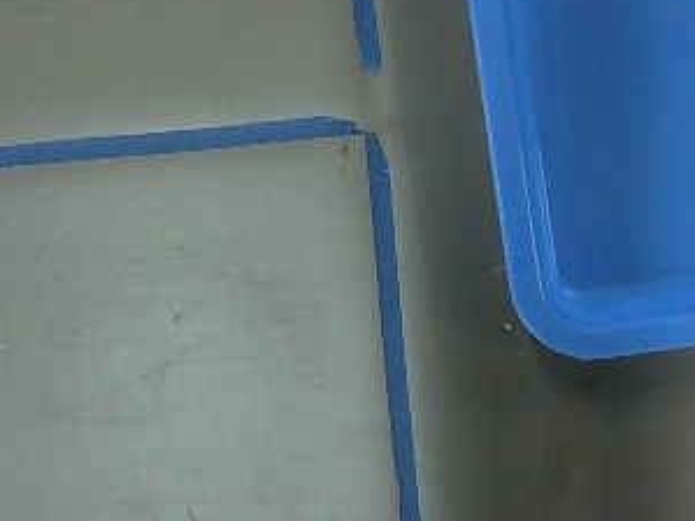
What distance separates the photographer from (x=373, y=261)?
0.512 metres

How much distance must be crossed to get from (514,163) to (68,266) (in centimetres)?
21.8

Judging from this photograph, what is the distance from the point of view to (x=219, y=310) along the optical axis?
52.0 cm

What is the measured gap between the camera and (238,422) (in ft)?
1.733

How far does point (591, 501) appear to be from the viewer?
0.526m

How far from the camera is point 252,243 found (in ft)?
1.686

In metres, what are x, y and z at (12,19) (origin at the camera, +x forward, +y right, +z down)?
(0.503, -0.157, -0.113)

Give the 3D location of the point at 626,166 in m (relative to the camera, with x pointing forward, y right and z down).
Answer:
(0.497, 0.130, -0.044)

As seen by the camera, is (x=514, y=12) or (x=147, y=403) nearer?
(x=514, y=12)

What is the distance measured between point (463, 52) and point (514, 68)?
0.025m

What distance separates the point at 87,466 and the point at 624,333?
0.265 m

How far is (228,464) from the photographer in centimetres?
53.2

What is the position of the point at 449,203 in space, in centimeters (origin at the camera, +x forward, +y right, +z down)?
(50.7, 4.8, -2.7)

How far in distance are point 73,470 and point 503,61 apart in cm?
28.5

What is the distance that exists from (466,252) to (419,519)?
13.3 centimetres

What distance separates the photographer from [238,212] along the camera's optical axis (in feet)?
1.680

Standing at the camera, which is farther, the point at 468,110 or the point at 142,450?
the point at 142,450

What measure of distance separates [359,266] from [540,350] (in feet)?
0.313

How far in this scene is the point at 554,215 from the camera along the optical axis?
50.2cm

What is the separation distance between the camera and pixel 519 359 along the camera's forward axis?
517 millimetres
